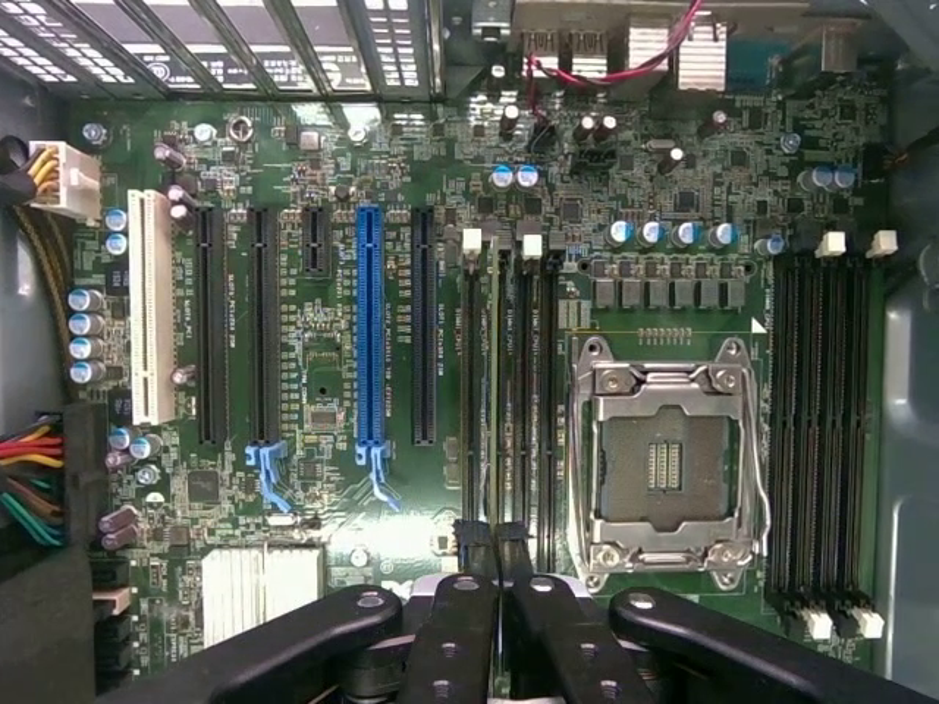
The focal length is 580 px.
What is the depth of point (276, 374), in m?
0.225
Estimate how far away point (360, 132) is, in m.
0.223
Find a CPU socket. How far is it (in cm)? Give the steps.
Location: (666, 495)
Edge pixels: (669, 362), (669, 569)
Apparent size = 569 - 362 = 207 px
Physical size ~ 8.3 cm
Distance = focal length * physical size / apparent size = 580 * 8.3 / 207 = 23.3 cm
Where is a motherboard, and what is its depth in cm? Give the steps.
Location: (578, 321)
Edge pixels: (74, 379), (879, 370)
Apparent size = sqrt((879 - 74)**2 + (379 - 370)**2) = 805 px
Physical size ~ 31.8 cm
Distance = focal length * physical size / apparent size = 580 * 31.8 / 805 = 22.9 cm
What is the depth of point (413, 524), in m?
0.230
